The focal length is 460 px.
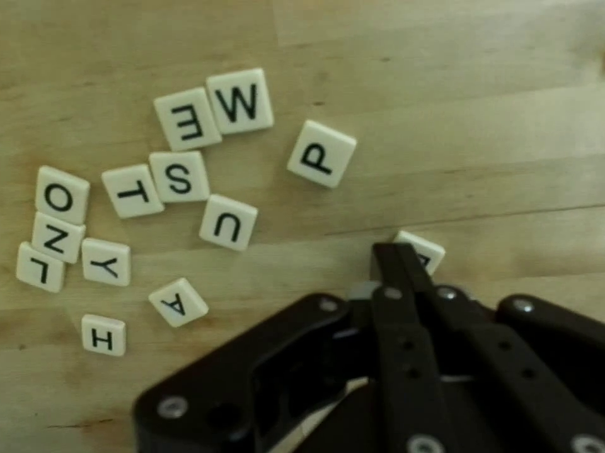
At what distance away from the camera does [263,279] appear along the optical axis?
0.188 metres

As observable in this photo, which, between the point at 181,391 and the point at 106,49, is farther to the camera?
the point at 106,49

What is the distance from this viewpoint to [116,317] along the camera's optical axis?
8.18 inches

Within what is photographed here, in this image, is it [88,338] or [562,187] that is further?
[88,338]

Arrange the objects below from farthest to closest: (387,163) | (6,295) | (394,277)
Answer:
(6,295) > (387,163) > (394,277)

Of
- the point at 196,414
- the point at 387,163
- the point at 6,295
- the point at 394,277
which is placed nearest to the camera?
the point at 196,414

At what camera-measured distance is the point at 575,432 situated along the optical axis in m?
0.071

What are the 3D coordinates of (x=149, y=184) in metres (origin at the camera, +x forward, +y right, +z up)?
(0.169, -0.056, 0.016)

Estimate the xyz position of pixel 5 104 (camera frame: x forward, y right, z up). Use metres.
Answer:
(0.166, -0.105, 0.043)

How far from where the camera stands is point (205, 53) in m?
0.149

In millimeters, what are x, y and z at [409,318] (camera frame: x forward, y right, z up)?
(114, 27, -23)

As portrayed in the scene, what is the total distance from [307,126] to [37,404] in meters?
0.210

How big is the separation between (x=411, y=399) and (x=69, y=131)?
150mm

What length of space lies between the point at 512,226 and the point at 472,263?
20 mm

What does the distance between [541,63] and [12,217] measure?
7.91 inches

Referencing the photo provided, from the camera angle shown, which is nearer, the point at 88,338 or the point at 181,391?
the point at 181,391

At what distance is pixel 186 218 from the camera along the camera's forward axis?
0.179 m

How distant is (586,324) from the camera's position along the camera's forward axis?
111mm

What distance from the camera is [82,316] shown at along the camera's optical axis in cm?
21.0

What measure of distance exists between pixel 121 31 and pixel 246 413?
0.125 m

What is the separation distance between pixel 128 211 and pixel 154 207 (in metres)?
0.011

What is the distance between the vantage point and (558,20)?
0.436 ft

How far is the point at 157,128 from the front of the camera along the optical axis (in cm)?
16.3
